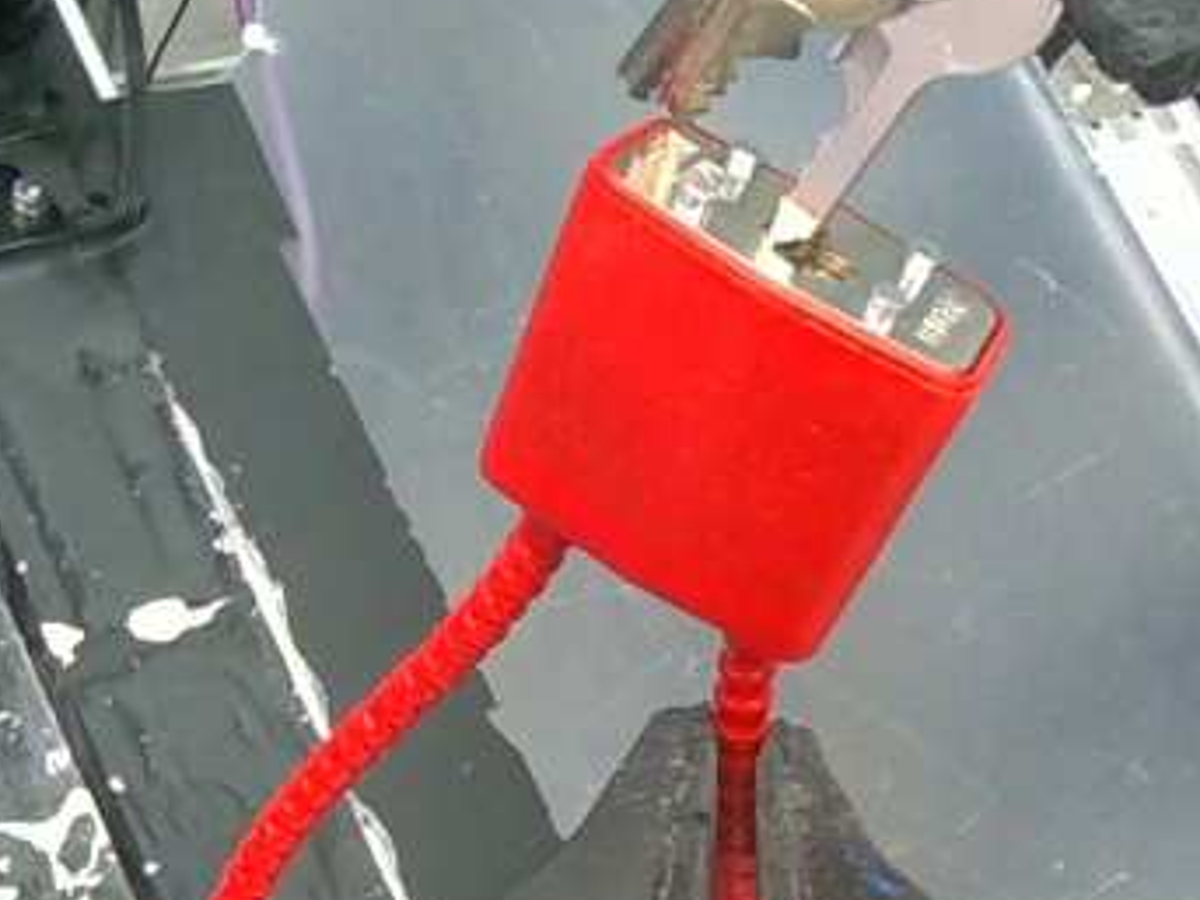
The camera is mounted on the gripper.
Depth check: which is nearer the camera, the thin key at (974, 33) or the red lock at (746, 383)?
the thin key

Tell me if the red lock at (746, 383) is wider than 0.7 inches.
yes

